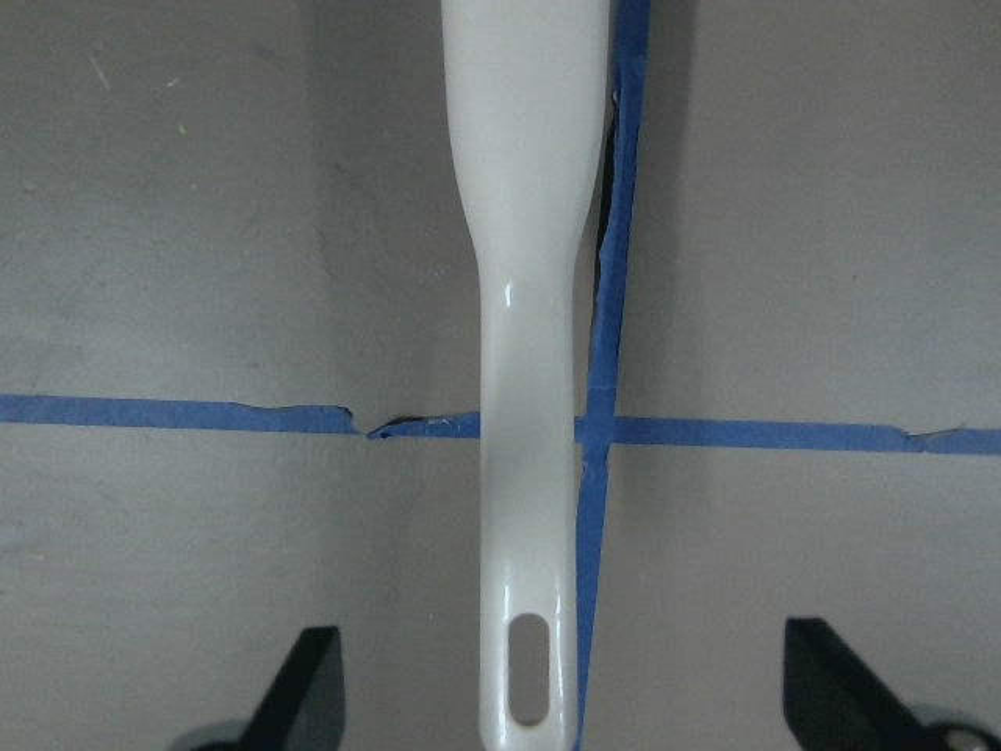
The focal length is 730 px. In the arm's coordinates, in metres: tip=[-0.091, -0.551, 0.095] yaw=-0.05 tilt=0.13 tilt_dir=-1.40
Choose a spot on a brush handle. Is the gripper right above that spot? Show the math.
Brush handle: pixel (526, 61)
Going straight down, the gripper lands at: (550, 594)
Gap right in the image ≈ -0.003 m
Gap up in the image ≈ 0.125 m
Image right, in the arm's axes = (cos(yaw), sin(yaw)) = (cos(-0.05), sin(-0.05)) = (0.999, -0.050)
Image up, in the arm's axes = (-sin(yaw), cos(yaw)) = (0.050, 0.999)
Move = gap right × image right + gap up × image up = -0.003 × (0.999, -0.050) + 0.125 × (0.050, 0.999) = (0.003, 0.125) m
New position = tip + move = (-0.091, -0.551) + (0.003, 0.125) = (-0.088, -0.426) m
Distance to move = √(0.003² + 0.125²) = 0.125 m
Lined up (within 0.02 m)? 0.125 ≥ 0.02, so no
